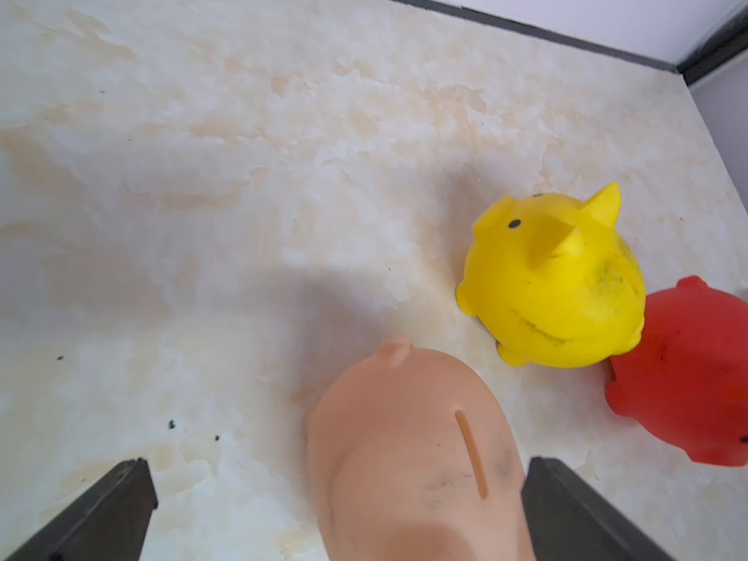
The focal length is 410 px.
lateral delta fingertips to the red pig at pixel (708,385)
Answer:
right by 10.0 inches
whats the distance gripper tips -> the peach-tan piggy bank at pixel (413,458)
Answer:
approximately 3.2 inches
From the fingertips, how far forward (along the gripper axis) is the red pig at pixel (708,385)?
Answer:
approximately 5.8 inches
